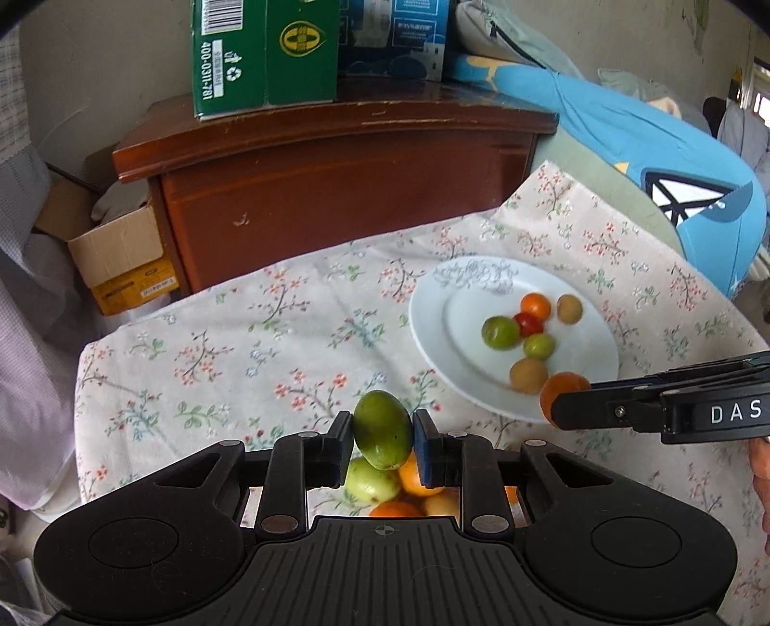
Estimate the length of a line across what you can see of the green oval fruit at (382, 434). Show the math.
Actual span ≈ 3.4 cm
Opposite edges: (382, 390), (382, 469)
Apparent span = 469 − 390 = 79 px
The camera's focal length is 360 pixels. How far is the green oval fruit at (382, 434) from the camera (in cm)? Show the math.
Depth = focal length × actual span / apparent span = 360 × 3.4 / 79 = 15.5 cm
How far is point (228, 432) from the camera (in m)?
0.231
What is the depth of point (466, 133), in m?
0.341
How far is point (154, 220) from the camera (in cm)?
34.5
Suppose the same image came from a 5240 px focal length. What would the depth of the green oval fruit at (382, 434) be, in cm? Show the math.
Depth = focal length × actual span / apparent span = 5240 × 3.4 / 79 = 225.5 cm
